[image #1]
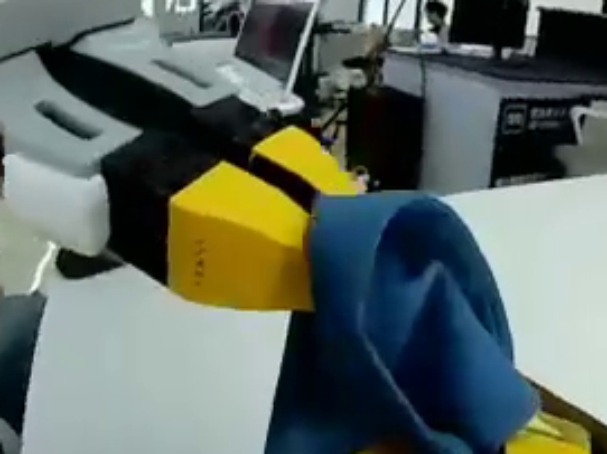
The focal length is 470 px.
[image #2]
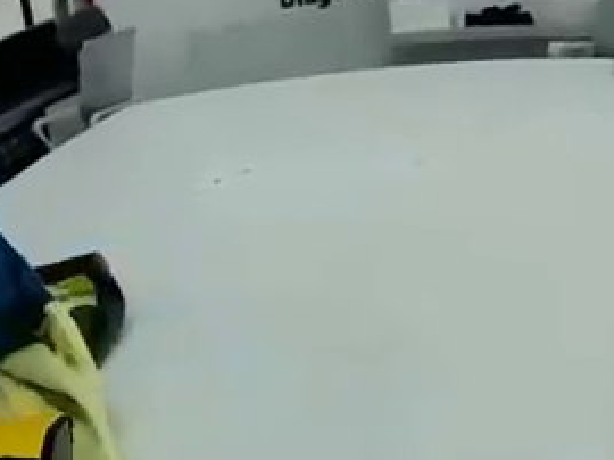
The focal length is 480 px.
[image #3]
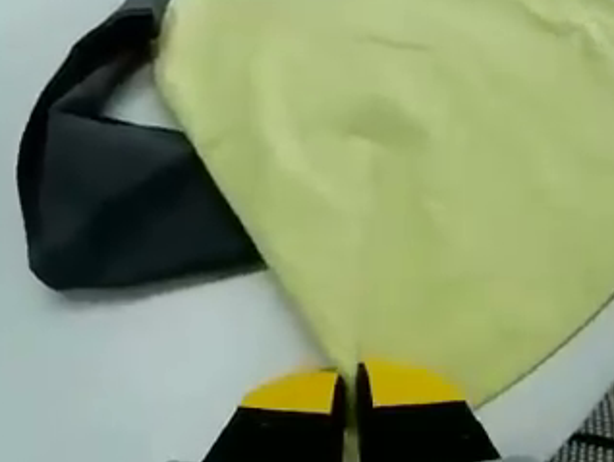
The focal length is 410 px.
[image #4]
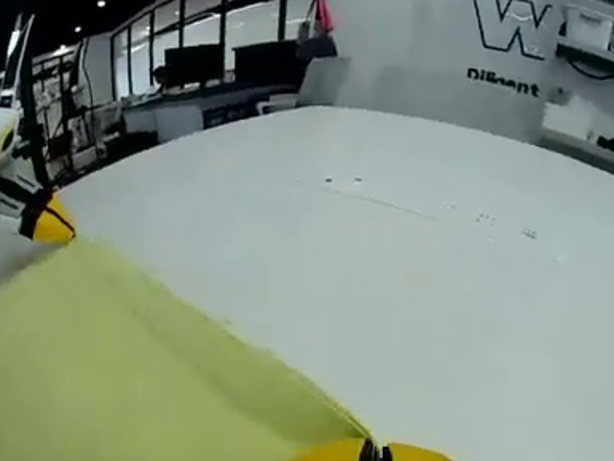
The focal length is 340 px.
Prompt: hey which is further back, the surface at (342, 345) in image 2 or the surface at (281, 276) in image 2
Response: surface at (281, 276) in image 2

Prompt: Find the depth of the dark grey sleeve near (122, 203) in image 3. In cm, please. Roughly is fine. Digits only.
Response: 15

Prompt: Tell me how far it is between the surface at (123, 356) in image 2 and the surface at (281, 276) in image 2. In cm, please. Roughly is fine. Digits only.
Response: 13

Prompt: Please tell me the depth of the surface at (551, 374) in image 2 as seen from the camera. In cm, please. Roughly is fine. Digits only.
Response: 22

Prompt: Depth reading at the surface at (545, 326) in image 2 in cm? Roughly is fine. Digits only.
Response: 25

